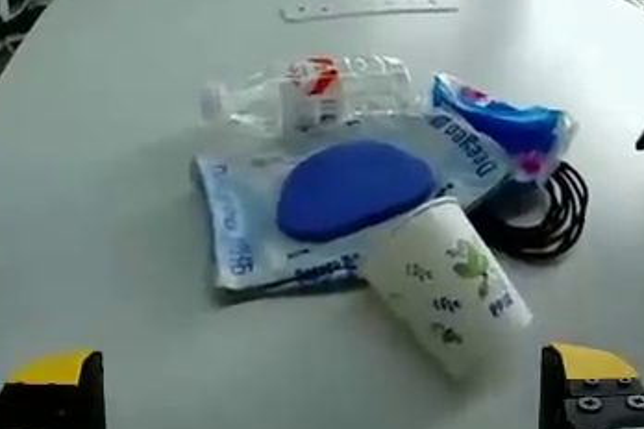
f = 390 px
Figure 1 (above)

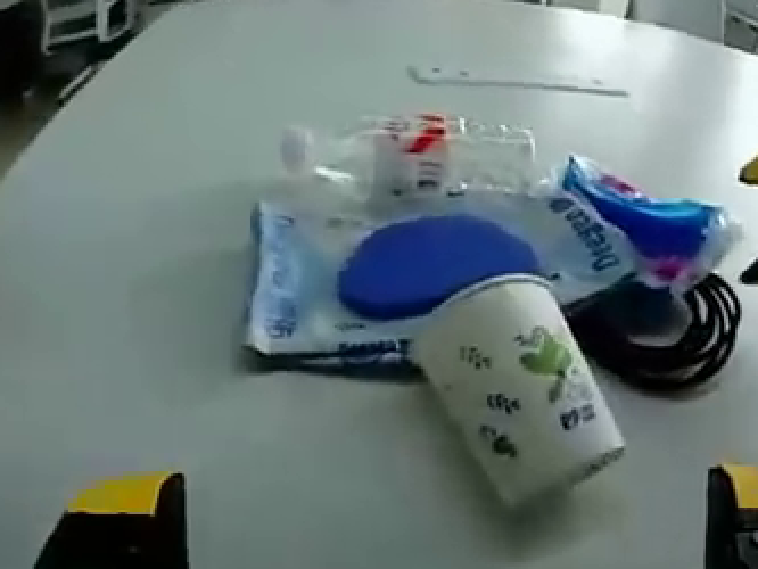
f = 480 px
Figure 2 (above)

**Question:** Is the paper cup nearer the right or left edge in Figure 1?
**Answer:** right

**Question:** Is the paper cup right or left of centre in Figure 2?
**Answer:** right

